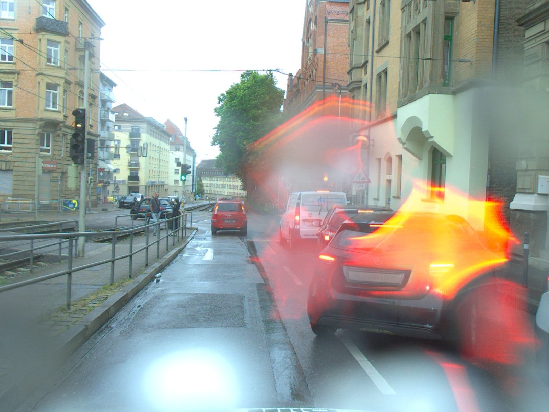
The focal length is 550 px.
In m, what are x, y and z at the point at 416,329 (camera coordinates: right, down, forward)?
(1.39, 1.15, 5.45)

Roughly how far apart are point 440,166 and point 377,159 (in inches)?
298

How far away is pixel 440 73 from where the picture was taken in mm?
17621

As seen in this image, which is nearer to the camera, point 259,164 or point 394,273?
point 394,273

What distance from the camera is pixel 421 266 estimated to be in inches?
216

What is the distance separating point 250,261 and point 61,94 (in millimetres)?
39514

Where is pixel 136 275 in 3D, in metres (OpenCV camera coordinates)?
(-2.64, 1.26, 10.54)

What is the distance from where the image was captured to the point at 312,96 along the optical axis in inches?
2297

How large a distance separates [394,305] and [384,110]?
22.6m

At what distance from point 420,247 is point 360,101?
27.5 metres

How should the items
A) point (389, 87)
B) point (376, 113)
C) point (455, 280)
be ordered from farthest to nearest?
1. point (376, 113)
2. point (389, 87)
3. point (455, 280)

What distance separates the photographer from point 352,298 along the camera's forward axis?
5.88 meters

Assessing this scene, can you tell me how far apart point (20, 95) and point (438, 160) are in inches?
1547

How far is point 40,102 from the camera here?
4663cm

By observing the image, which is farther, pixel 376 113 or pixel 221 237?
pixel 376 113

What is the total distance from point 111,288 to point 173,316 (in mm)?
1860

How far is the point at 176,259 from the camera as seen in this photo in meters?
14.6

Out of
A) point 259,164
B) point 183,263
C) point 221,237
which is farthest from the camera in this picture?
point 259,164

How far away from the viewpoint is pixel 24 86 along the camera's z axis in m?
47.0

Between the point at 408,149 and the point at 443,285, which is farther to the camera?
the point at 408,149

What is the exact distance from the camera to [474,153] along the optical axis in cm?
1644

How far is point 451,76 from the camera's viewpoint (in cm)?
1789

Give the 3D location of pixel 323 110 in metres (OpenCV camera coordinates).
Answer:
(4.77, -8.91, 54.48)
